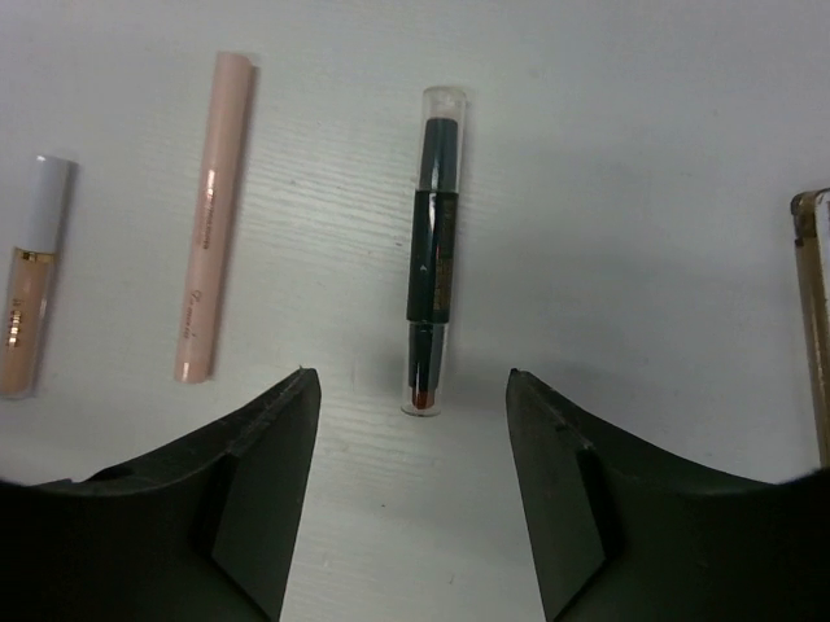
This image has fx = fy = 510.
### A person faces the camera. To push the dark stick at pixel column 432, row 246 toward the pink stick at pixel column 212, row 214, which way should they slide it, their right or left?
Right.

### Would the centre of the photo get closer to the pink stick at pixel column 212, row 214 if the pink stick at pixel column 212, row 214 were nudged slightly rightward?
Yes.

